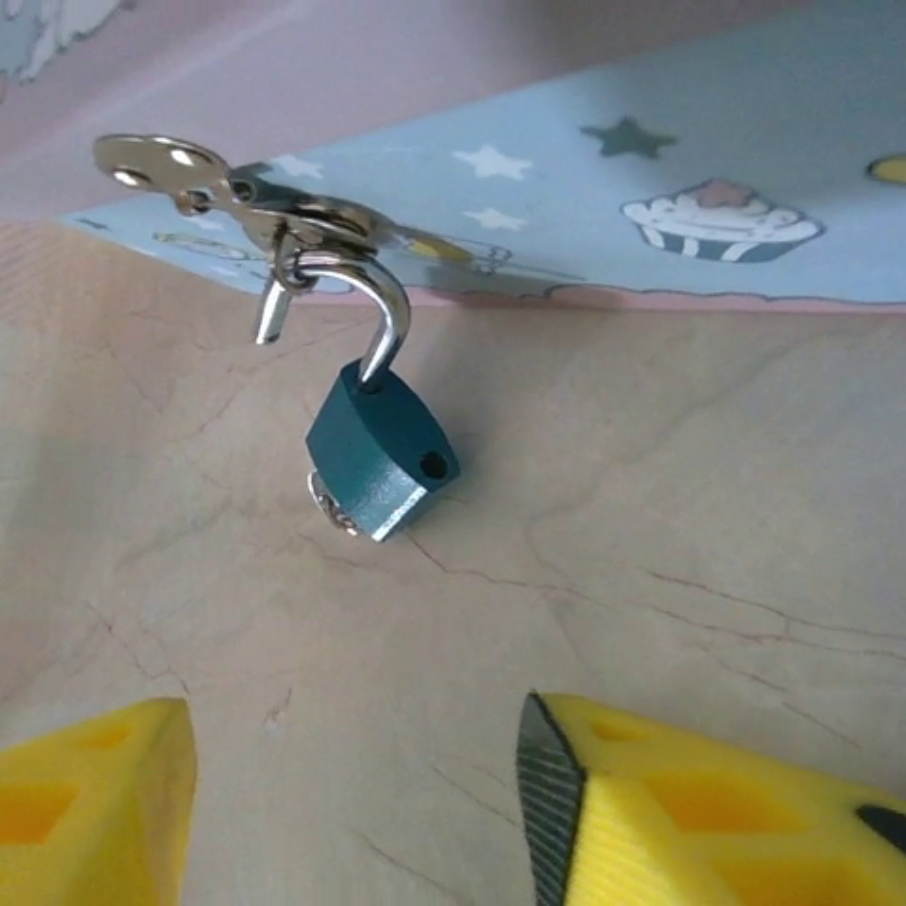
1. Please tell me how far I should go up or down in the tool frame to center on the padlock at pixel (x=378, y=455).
2.2 cm up
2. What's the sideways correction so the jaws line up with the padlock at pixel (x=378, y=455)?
0.3 cm to the right
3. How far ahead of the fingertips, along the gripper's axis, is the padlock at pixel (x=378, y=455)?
3.5 cm
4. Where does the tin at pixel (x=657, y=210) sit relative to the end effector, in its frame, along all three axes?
3.0 cm to the right / 6.2 cm up / 0.9 cm forward
